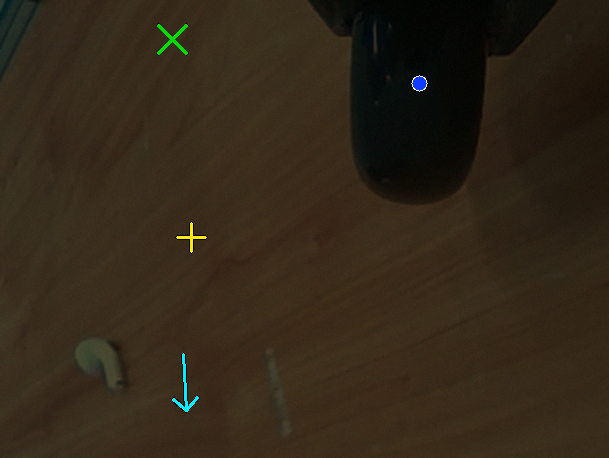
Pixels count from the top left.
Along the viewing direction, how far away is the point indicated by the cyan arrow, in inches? 11.3
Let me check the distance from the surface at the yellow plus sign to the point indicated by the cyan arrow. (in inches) 2.3
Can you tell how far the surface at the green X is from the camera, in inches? 12.9
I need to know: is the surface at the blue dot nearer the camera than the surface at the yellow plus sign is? yes
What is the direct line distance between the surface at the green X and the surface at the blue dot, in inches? 9.3
